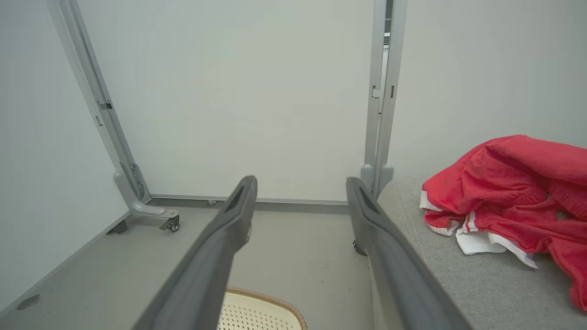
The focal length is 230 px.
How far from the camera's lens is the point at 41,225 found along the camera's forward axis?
2.010 feet

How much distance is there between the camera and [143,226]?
0.95 metres

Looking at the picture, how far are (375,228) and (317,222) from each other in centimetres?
82.9

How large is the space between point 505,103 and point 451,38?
253mm

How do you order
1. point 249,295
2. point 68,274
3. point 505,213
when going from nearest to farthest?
point 505,213 → point 249,295 → point 68,274

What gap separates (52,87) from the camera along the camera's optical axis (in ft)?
2.06

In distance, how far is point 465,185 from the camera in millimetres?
303

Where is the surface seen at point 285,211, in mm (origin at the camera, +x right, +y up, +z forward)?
(-31, -202, 960)

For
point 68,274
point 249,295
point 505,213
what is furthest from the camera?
point 68,274

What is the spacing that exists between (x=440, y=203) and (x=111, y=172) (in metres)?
1.02

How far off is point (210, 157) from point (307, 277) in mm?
563

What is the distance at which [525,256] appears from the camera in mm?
247

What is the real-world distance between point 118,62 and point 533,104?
133.9cm

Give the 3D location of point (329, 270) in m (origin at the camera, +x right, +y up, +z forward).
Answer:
(0.114, -0.323, 0.677)

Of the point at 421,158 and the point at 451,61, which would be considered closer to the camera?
the point at 451,61

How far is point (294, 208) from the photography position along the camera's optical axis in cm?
96.2

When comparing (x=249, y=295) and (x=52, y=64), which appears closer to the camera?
(x=249, y=295)

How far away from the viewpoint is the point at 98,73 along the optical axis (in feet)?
2.61

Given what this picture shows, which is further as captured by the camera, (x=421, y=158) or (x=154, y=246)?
(x=154, y=246)

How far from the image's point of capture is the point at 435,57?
61.6 cm

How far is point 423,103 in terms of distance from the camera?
672 millimetres

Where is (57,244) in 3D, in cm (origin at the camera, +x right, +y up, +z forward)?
(-72.2, -24.7, 65.3)

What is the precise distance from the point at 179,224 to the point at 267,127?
562 mm
